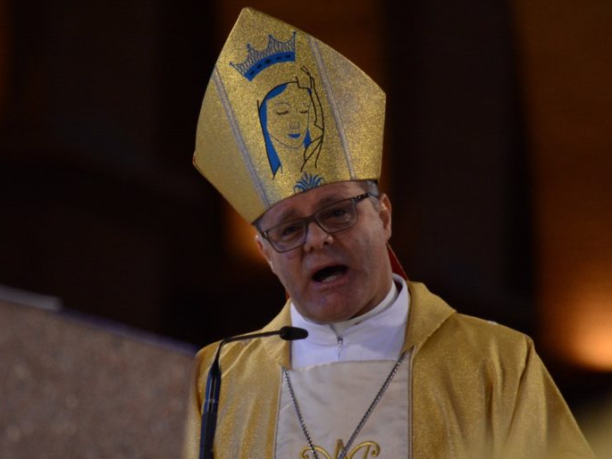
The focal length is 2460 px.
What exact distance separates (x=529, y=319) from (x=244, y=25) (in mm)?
10300

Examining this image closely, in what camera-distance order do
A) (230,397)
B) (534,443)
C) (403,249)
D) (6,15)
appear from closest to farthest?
(534,443)
(230,397)
(6,15)
(403,249)

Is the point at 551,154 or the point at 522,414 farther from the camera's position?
the point at 551,154

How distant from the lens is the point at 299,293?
467cm

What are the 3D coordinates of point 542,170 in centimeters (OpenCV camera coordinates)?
(147, -37, 1524)

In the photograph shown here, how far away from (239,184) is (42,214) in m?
6.49

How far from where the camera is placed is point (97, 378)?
7.96 meters

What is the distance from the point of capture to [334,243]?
4610 millimetres

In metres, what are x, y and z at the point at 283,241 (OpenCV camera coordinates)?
(-0.04, 0.02, 4.70)

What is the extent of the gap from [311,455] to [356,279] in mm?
348

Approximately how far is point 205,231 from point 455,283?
1.60 m

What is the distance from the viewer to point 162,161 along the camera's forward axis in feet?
46.1

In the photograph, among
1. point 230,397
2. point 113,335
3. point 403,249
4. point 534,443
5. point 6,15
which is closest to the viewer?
point 534,443

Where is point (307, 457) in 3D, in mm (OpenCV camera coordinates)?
(3, 431, 4645)

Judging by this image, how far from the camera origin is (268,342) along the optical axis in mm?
5098

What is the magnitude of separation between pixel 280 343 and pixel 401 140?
364 inches

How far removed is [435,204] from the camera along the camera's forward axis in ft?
46.2

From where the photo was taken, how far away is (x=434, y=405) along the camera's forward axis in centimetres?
462

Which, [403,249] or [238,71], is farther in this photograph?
[403,249]

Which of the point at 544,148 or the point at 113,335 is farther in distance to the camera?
the point at 544,148

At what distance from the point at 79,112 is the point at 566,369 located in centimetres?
470

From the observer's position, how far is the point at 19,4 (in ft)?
37.3

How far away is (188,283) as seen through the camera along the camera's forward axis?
14622mm
